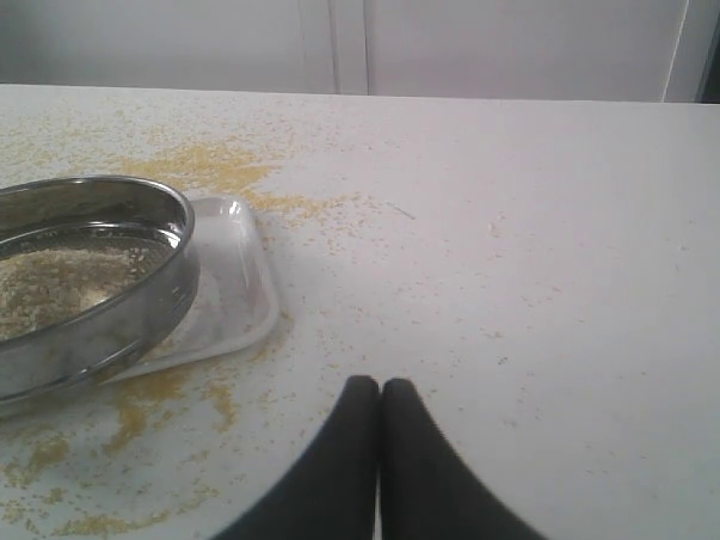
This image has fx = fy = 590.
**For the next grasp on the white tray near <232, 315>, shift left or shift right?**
left

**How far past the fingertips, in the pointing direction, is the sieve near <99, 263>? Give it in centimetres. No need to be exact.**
roughly 31 centimeters

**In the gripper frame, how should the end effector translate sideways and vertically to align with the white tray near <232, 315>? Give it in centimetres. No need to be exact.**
9 centimeters left / 10 centimeters down

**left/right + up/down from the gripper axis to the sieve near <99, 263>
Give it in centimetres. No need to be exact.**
20 centimeters left / 8 centimeters down

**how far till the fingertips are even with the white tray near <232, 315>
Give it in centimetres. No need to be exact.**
roughly 25 centimeters

